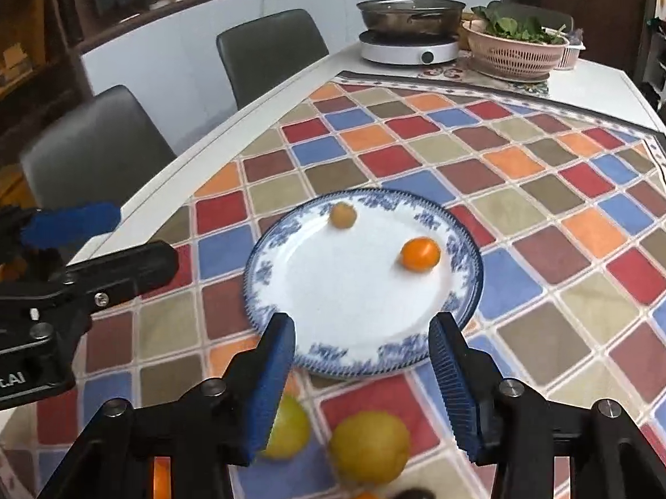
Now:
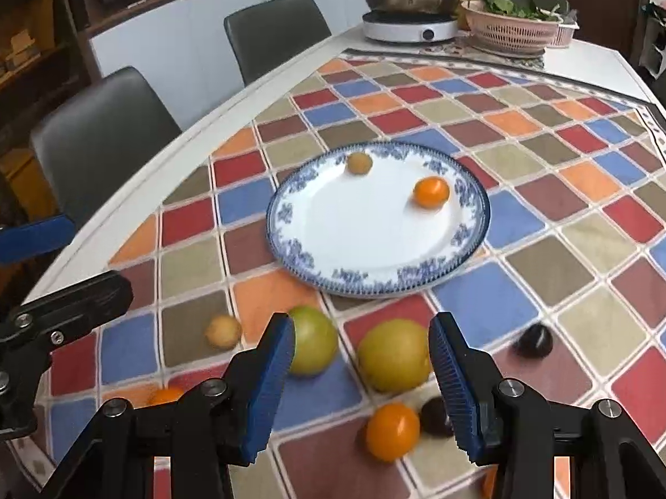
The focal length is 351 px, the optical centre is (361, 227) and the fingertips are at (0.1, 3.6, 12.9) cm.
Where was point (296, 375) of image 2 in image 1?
[271, 458]
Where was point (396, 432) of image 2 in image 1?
out of view
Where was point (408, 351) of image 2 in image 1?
[383, 442]
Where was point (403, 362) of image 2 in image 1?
[377, 452]
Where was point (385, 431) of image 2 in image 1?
out of view
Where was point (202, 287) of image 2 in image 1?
[178, 350]
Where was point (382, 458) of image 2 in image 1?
out of view
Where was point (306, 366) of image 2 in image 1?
[280, 450]
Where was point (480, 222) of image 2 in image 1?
[471, 291]
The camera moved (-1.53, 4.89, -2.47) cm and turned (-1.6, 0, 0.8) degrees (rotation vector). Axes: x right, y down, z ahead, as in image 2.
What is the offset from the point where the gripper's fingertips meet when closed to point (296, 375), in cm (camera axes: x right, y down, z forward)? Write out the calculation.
In image 1: (271, 458)
Lens distortion: too large to triangulate
Estimated depth ~ 21.7 cm
Right of the camera ~ -4.3 cm
Down from the camera ~ 9.9 cm
From the fingertips = (right, down, depth) - fingertips = (-4.3, 9.9, 21.7) - (0.1, 3.6, 12.9) = (-4.4, 6.3, 8.8) cm
Between the fingers? no
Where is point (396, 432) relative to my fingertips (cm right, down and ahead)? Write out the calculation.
In image 1: out of view, so can't triangulate
Estimated depth ~ 17.5 cm
Right of the camera ~ 2.0 cm
Down from the camera ~ 11.7 cm
From the fingertips = (right, down, depth) - fingertips = (2.0, 11.7, 17.5) - (0.1, 3.6, 12.9) = (1.9, 8.1, 4.6) cm
Between the fingers? no
